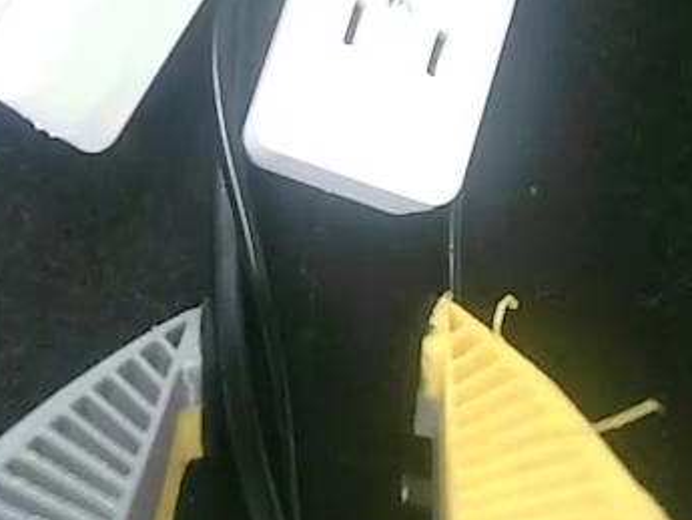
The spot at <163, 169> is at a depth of 13.9 cm.
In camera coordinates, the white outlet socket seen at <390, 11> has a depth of 12.4 cm.
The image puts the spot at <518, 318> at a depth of 15.0 cm.
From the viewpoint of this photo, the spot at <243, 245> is 14.0 cm away.
